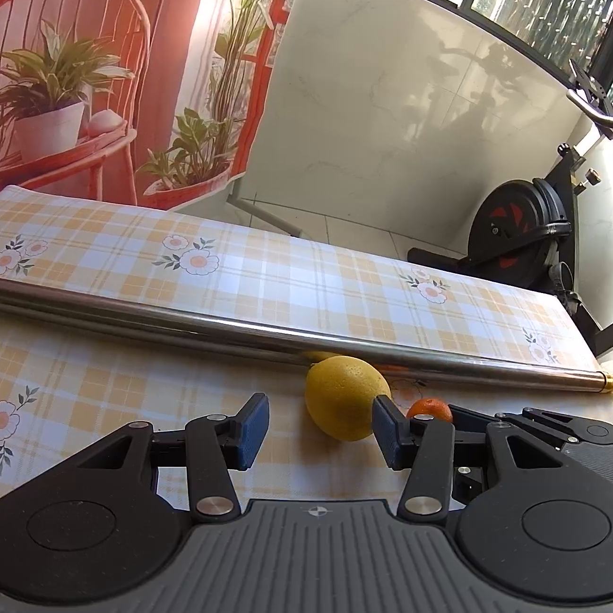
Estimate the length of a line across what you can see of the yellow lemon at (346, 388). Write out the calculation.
Real size ≈ 5.3 cm
Edges: (324, 432), (361, 360)
Size in pixels = √((361 - 324)² + (432 - 360)²) = 81 px
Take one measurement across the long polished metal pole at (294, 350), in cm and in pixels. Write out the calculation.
Real size ≈ 2.6 cm
Edges: (292, 363), (298, 330)
Size in pixels = √((298 - 292)² + (363 - 330)²) = 34 px
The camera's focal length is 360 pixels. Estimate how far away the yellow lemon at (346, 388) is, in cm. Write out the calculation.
Distance from the camera = focal length · real size / size in pixels = 360 · 5.3 / 81 = 23.6 cm
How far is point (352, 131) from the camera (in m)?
1.16
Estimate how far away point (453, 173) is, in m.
1.31
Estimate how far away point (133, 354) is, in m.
0.24
